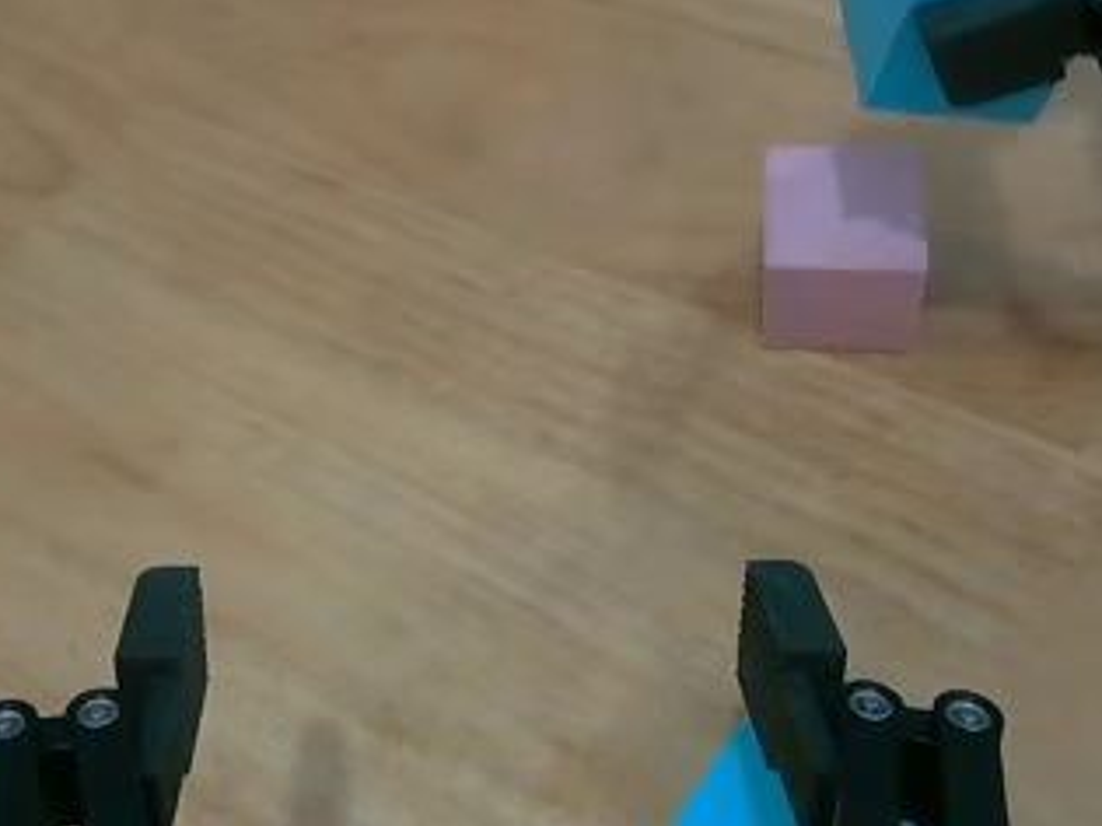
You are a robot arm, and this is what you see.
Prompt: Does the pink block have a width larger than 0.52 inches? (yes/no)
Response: yes

